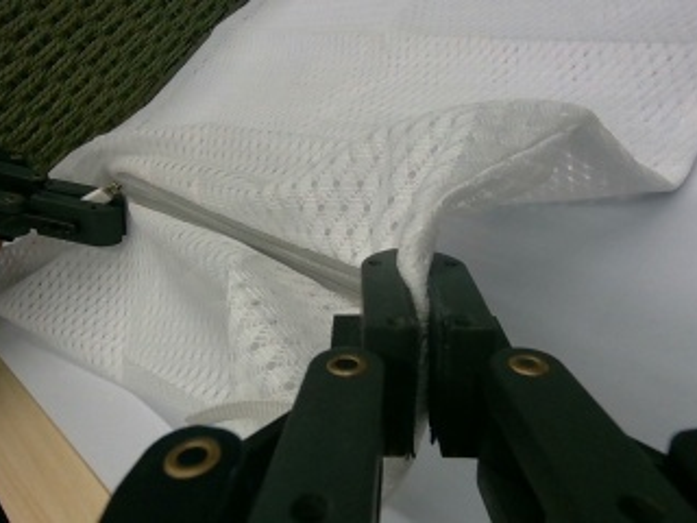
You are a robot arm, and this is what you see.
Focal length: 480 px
<question>Which is nearer to us in this shot, the spot at pixel x=277, y=210 or the spot at pixel x=615, y=369? Answer in JSON.</question>
<answer>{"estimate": "spot at pixel x=615, y=369"}</answer>
<question>Please estimate how far the spot at pixel x=277, y=210 lies from the spot at pixel x=667, y=73. Measure in meters. Answer in JSON.</question>
<answer>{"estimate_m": 0.179}</answer>
<question>Estimate the camera's range to the spot at pixel x=258, y=456. Measure in meters. Answer in JSON.</question>
<answer>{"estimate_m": 0.062}</answer>
<question>How far is the spot at pixel x=11, y=297 located from the spot at pixel x=258, y=456 in meters? Answer in JSON.</question>
<answer>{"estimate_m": 0.294}</answer>
<question>From the spot at pixel x=469, y=430, how far is the spot at pixel x=615, y=369 in meters? Answer in JSON.</question>
<answer>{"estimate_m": 0.097}</answer>
<question>quick q: the spot at pixel x=11, y=297 under 0.49 m from the cam? Answer in JSON.</question>
<answer>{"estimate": true}</answer>
